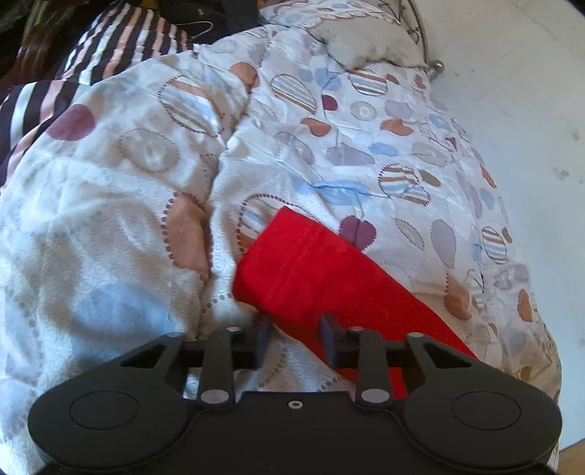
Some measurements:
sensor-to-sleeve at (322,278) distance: 7.3 inches
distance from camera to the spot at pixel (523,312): 13.7 inches
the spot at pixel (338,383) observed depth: 5.5 inches
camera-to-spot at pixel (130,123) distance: 6.5 inches
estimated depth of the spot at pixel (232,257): 6.3 inches
